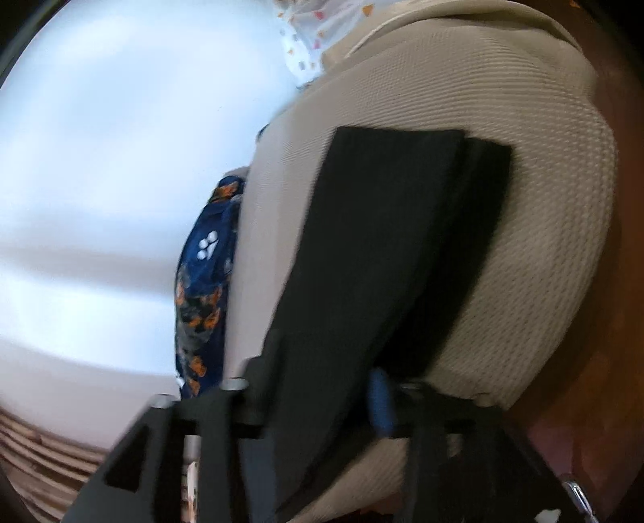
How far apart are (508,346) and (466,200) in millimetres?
58

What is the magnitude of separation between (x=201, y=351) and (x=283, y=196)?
0.541 m

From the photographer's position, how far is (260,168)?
45.3 centimetres

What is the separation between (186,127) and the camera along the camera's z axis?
537 millimetres

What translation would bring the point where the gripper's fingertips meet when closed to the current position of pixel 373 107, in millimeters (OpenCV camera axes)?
(37, -155, 16)

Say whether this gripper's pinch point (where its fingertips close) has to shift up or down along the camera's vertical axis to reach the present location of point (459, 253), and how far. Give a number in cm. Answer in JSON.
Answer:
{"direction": "up", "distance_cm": 4.4}

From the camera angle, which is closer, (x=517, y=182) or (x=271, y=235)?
(x=517, y=182)

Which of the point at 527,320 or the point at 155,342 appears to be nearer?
the point at 527,320

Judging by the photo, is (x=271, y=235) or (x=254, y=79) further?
(x=254, y=79)

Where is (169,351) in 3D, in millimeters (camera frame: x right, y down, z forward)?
(-562, 290, 768)

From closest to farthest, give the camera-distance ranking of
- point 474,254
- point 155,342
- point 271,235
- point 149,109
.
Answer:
point 474,254, point 271,235, point 149,109, point 155,342

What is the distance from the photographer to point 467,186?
0.082 metres

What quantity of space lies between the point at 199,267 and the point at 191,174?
27.4 cm

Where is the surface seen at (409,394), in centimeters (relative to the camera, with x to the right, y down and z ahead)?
(3.0, 4.1, 7.3)

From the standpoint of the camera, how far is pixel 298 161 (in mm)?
262

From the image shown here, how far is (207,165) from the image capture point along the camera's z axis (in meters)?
0.609

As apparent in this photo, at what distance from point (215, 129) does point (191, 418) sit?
2.397 feet

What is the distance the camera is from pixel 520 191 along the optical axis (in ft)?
0.210

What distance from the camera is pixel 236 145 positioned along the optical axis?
24.31 inches

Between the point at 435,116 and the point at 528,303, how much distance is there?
98mm

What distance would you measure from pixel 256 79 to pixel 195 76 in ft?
0.610

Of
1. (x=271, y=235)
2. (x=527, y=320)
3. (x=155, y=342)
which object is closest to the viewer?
(x=527, y=320)

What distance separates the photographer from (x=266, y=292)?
1.016 feet

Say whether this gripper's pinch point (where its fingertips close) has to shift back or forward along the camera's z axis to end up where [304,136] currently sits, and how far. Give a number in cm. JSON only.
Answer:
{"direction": "forward", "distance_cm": 12.8}

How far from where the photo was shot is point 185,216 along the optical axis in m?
0.639

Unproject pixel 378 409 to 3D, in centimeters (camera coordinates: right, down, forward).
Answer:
(1.9, 4.5, 7.1)

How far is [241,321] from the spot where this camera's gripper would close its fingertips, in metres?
0.342
